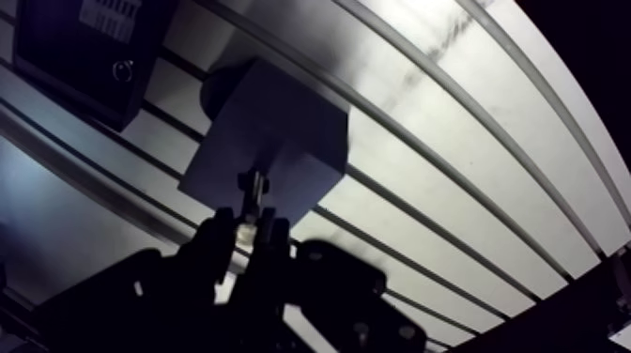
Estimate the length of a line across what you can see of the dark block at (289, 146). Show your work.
Actual span ≈ 7.7 cm
Edge pixels: (211, 127), (346, 160)
Apparent span = √((346 - 211)² + (160 - 127)²) = 139 px
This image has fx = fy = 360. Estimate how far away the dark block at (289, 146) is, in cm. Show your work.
Distance from the camera = focal length × actual span / apparent span = 360 × 7.7 / 139 = 19.9 cm
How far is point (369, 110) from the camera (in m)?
0.249
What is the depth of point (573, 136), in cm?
22.8
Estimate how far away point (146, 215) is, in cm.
33.9
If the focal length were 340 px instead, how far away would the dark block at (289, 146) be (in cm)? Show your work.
Distance from the camera = focal length × actual span / apparent span = 340 × 7.7 / 139 = 18.8 cm
